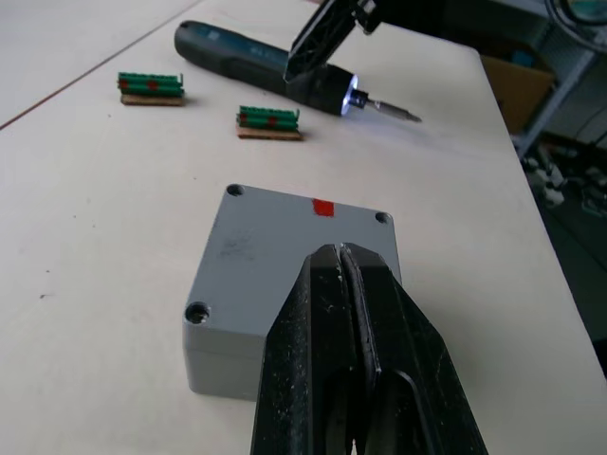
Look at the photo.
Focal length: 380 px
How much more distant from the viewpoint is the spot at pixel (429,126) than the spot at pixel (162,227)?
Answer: Around 14.4 cm
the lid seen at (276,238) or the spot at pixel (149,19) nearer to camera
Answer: The lid seen at (276,238)
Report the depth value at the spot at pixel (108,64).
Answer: Around 32.4 cm
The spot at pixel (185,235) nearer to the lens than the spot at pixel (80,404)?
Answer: No
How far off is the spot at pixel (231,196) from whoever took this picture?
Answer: Around 16.2 cm
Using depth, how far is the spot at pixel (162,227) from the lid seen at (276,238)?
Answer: Around 9.4 cm
